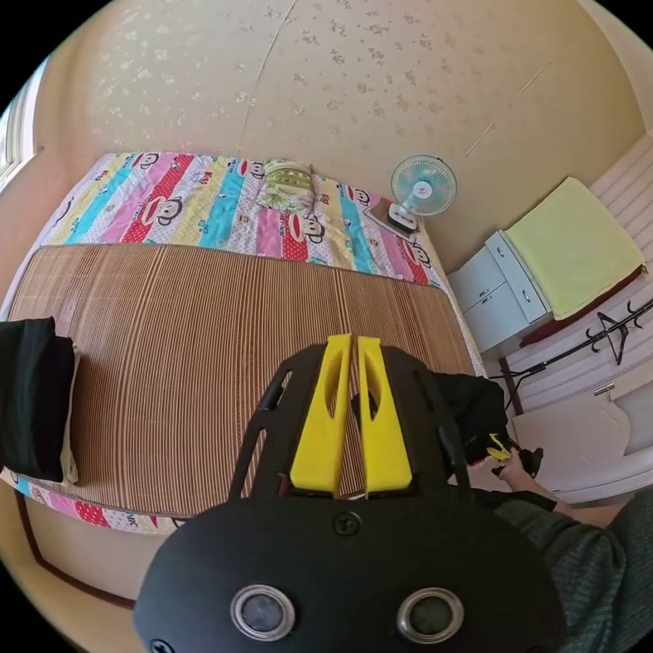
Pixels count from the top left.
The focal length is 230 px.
the surface at (297, 248) depth (from camera) (mm):
1116
sensor-to-surface at (400, 182) distance (mm):
1513
nearest pick (the surface at (423, 150), the surface at (181, 232)):
surface at (181, 232)
line length the surface at (423, 150) to the surface at (400, 182) (mm):
432
distant one of the surface at (235, 242), the surface at (262, 340):
surface at (235, 242)
